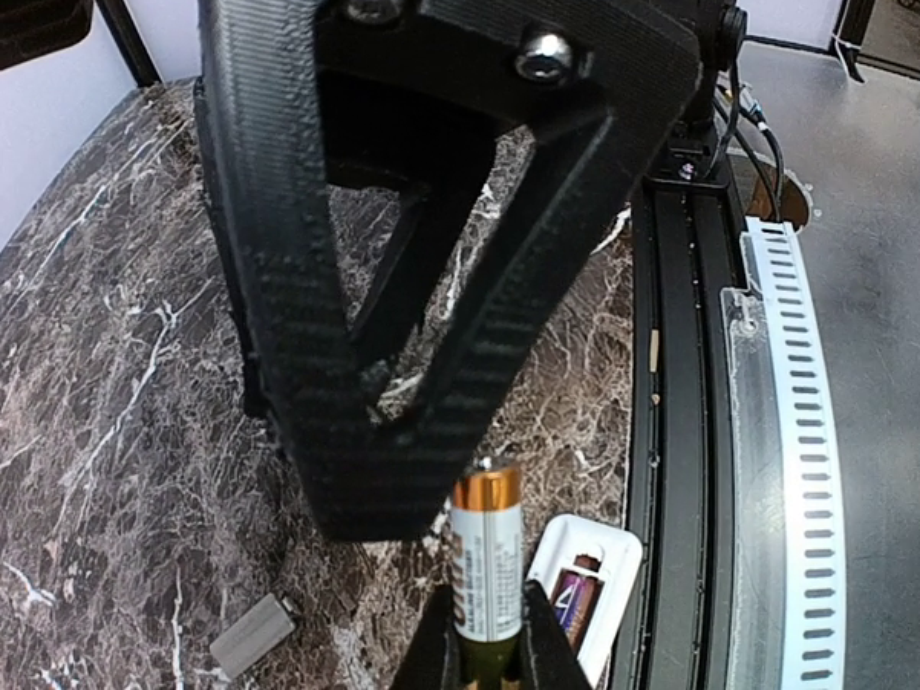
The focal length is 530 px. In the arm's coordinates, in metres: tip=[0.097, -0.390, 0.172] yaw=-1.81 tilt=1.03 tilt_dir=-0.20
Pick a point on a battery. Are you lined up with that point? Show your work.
Battery: at (486, 556)
Spot straight below the gripper: (489, 603)
Offset right in the picture ≈ 0.001 m
Offset up in the picture ≈ 0.004 m
Picture right, in the arm's axes = (cos(yaw), sin(yaw)) = (cos(-1.81), sin(-1.81)) = (-0.237, -0.972)
Picture up, in the arm's axes = (-sin(yaw), cos(yaw)) = (0.972, -0.237)
Move = offset right · picture right + offset up · picture up = 0.001 · (-0.237, -0.972) + 0.004 · (0.972, -0.237) = (0.004, -0.002) m
Target = tip + move = (0.097, -0.390) + (0.004, -0.002) = (0.101, -0.392) m
Distance to move = √(0.004² + (-0.002)²) = 0.004 m
Lined up (within 0.02 m)? 0.004 < 0.02, so yes
